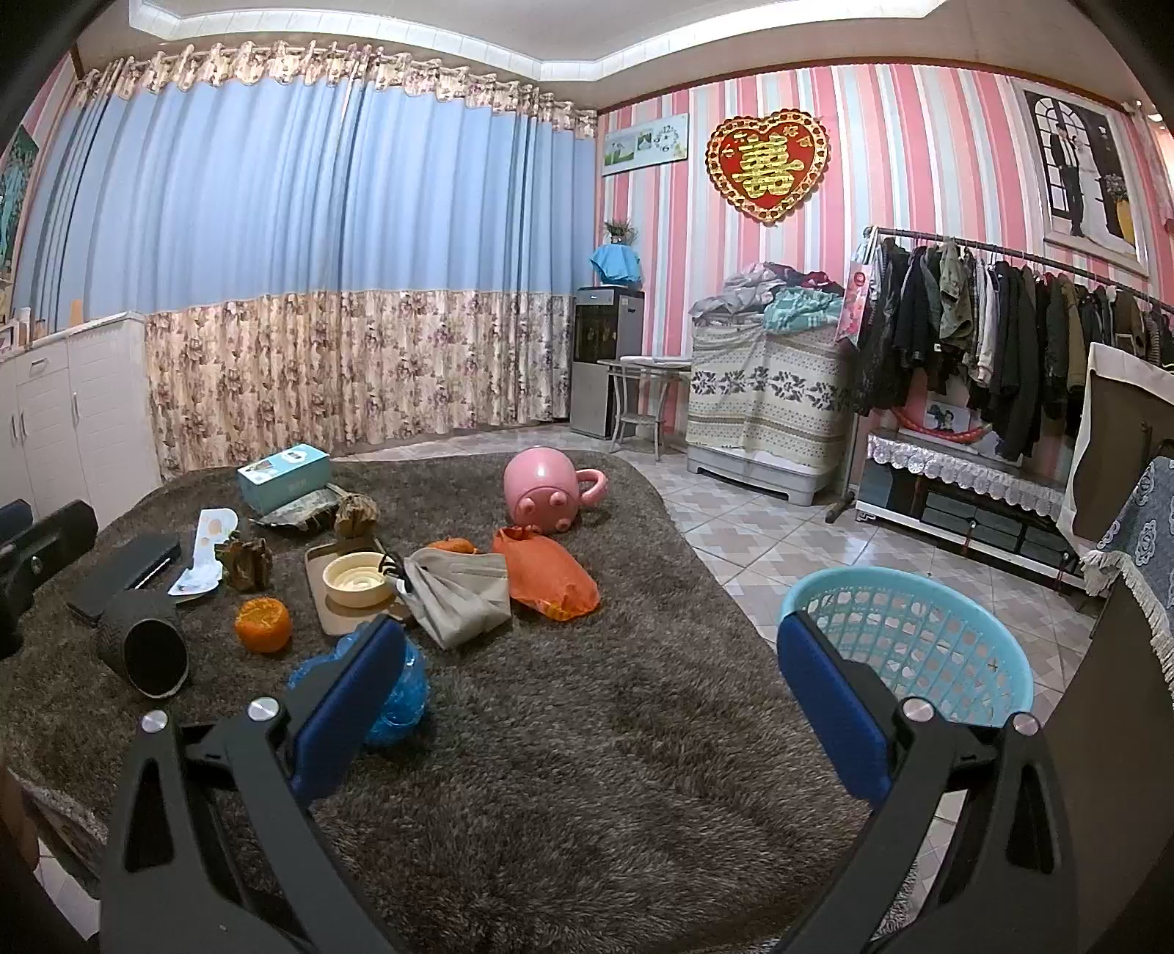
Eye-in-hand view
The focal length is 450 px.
Edge to edge, how wide is the pink piggy bank?

8.3 cm.

Distance of the orange plastic bag near 548,581 from the lens?

34.0 cm.

How far back from the lens is the shaggy brown rug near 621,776?

19.1 cm.

